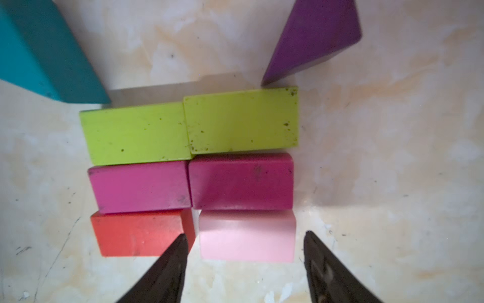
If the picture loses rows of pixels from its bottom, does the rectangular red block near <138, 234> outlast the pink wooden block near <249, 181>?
no
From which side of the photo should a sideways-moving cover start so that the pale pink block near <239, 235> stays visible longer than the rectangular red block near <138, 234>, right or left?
left
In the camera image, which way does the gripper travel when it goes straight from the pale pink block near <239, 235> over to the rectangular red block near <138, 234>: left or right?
left
